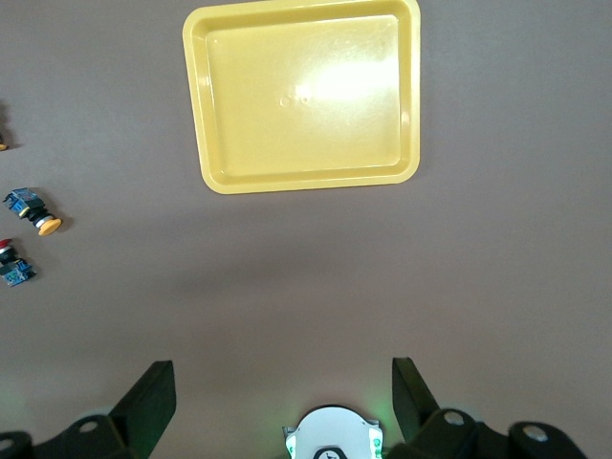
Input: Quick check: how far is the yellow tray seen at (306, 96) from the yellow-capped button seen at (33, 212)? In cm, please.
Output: 48.2cm
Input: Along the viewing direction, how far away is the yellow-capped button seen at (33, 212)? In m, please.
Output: 0.601m
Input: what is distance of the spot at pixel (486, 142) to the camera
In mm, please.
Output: 557mm
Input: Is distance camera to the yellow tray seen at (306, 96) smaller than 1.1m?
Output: yes
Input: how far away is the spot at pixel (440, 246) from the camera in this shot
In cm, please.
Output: 60.5cm
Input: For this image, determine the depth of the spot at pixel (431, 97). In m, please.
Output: 0.545m
